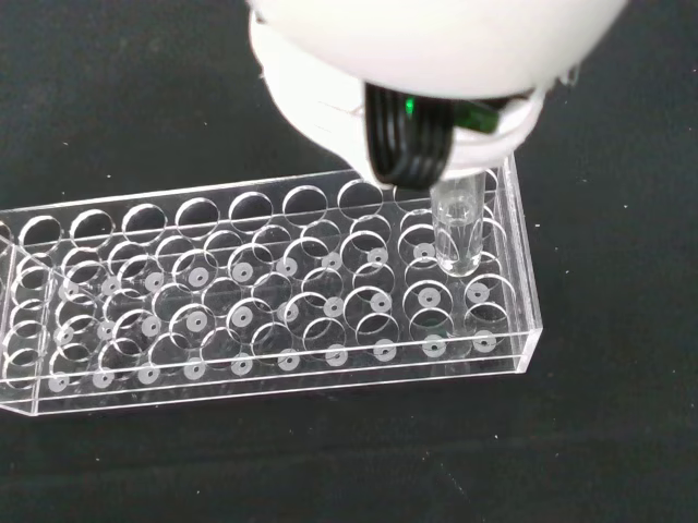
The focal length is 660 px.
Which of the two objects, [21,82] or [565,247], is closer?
[565,247]

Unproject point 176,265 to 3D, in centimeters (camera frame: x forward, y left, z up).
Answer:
(35.3, 9.3, -0.2)

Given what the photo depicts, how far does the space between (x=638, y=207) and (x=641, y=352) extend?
0.074m

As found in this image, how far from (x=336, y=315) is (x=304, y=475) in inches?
3.02

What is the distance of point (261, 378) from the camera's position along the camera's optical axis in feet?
1.065

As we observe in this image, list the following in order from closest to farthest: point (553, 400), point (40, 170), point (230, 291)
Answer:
point (553, 400) → point (230, 291) → point (40, 170)

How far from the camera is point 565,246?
331mm

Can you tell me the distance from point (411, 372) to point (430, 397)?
14mm

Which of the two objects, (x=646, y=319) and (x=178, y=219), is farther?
(x=178, y=219)

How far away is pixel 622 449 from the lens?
0.294 m

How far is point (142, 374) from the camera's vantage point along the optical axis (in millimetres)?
334

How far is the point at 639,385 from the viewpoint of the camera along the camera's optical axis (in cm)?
30.3

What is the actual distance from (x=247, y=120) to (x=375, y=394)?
6.87 inches

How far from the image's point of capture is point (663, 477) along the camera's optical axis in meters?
0.288

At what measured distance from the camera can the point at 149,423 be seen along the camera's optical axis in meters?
0.325

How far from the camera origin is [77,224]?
37.0cm

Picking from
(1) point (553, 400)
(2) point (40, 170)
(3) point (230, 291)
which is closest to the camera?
(1) point (553, 400)

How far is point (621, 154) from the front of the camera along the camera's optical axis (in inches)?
13.60

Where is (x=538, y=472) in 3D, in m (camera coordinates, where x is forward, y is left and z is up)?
(0.295, -0.082, -0.092)

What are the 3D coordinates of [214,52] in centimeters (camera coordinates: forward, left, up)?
(40.4, 8.3, 12.7)

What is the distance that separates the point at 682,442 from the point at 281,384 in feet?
0.594

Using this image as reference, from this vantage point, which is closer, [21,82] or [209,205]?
[209,205]

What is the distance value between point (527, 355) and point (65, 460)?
0.223 metres
